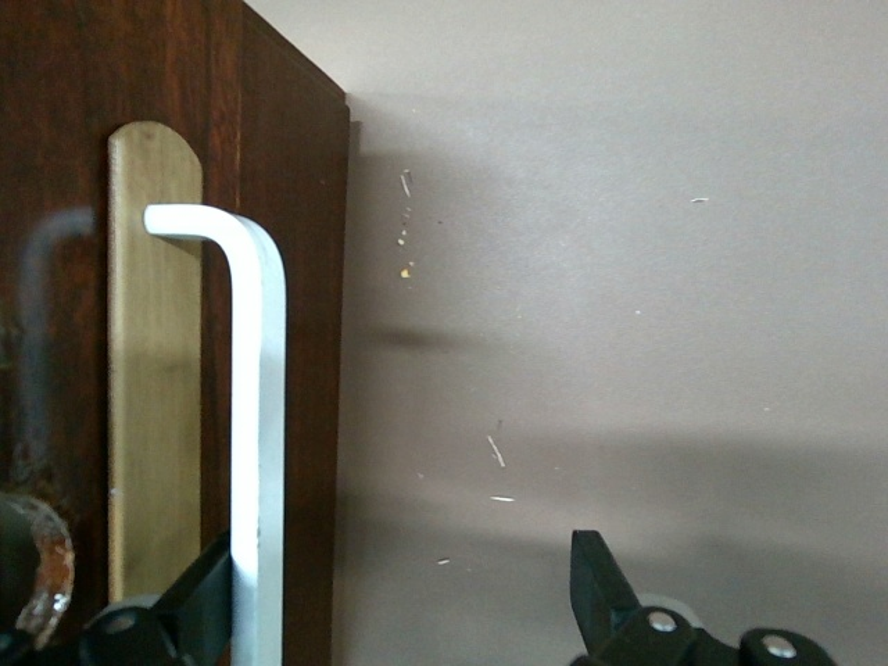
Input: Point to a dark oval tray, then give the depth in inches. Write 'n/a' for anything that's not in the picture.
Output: n/a
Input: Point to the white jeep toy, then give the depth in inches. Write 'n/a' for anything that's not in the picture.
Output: n/a
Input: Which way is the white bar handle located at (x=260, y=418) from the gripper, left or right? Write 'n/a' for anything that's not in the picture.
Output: left
